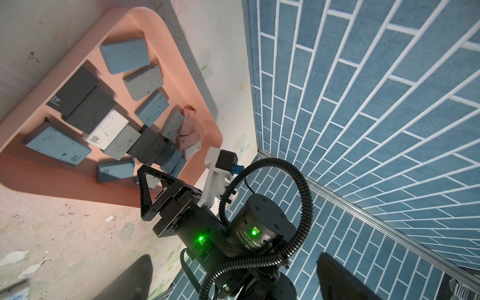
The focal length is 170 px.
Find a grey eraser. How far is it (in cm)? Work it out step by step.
Pixel: (142, 81)
Endpoints: (128, 90), (160, 72)
Span in the image = sqrt((160 - 128)^2 + (90 - 72)^2) = 37 px
Physical span ≈ 4.5 cm
Distance from the camera = focal length * physical span / span in the image = 170 * 4.5 / 37 = 20.7 cm
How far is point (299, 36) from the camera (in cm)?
31.4
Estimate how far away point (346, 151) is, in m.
0.487
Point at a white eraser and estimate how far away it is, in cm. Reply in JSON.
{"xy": [114, 122], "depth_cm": 19.8}
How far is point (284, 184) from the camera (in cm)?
84.3
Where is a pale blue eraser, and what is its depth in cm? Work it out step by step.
Pixel: (154, 106)
Endpoints: (141, 120), (164, 96)
Span in the image = sqrt((164 - 141)^2 + (120 - 96)^2) = 33 px
Physical span ≈ 4.4 cm
Distance from the camera = focal length * physical span / span in the image = 170 * 4.4 / 33 = 22.7 cm
